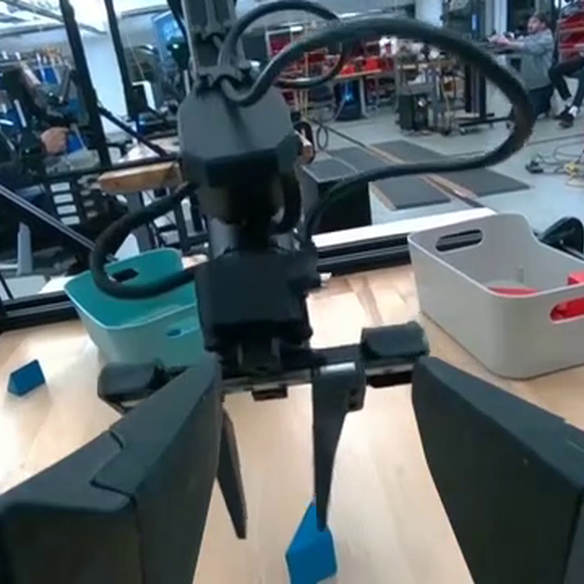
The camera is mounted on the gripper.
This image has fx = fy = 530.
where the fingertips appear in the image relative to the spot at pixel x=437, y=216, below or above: below
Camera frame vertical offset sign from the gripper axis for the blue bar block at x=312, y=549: down
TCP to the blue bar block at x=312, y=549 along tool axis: 12.1 centimetres
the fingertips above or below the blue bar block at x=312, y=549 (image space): above
